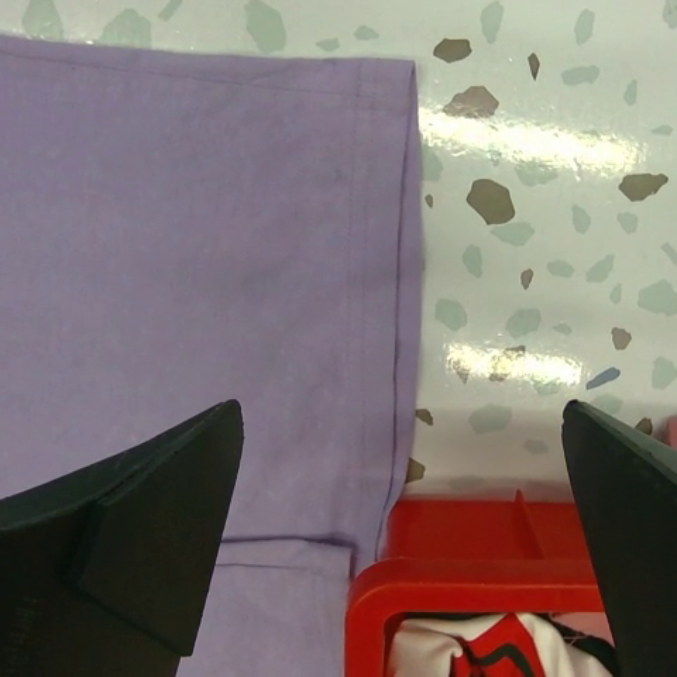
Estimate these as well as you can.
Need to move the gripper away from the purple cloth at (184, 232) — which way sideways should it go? Right
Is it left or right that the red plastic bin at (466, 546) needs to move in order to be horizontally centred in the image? Left
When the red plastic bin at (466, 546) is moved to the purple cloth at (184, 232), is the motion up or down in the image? Up
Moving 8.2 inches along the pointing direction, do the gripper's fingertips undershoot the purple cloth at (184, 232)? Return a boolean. False
